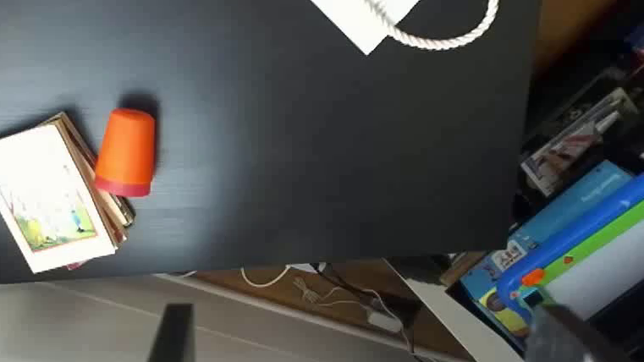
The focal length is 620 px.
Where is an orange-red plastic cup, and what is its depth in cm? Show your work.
Pixel: (123, 171)
Opposite edges: (120, 194), (136, 110)
Size in the image = sqrt((136 - 120)^2 + (194 - 110)^2) = 86 px
Physical size: about 11.0 cm
Depth = focal length * physical size / size in the image = 620 * 11.0 / 86 = 79.3 cm
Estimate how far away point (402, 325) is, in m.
1.451
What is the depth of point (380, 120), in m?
0.845
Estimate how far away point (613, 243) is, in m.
0.969
